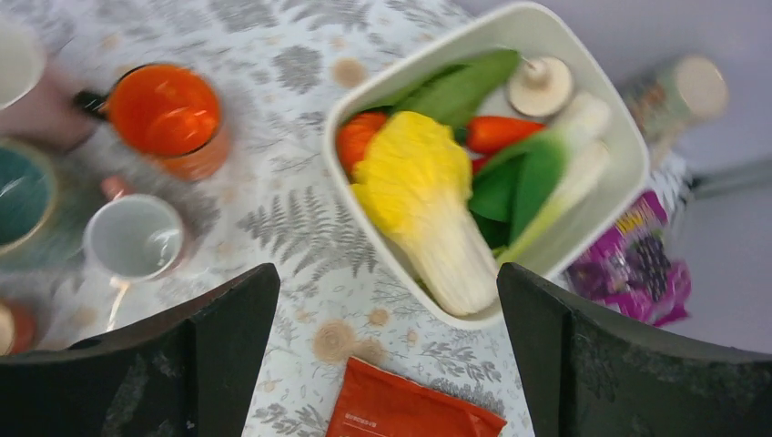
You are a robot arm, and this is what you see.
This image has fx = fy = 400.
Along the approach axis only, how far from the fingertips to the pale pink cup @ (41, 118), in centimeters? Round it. about 18 cm
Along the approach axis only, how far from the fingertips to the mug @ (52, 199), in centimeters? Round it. about 13 cm
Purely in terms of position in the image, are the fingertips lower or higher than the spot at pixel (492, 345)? higher
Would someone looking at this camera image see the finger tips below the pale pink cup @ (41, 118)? yes
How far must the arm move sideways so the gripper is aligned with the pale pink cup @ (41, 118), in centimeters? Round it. left by 28 cm
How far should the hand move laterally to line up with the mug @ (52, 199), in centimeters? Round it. left by 26 cm
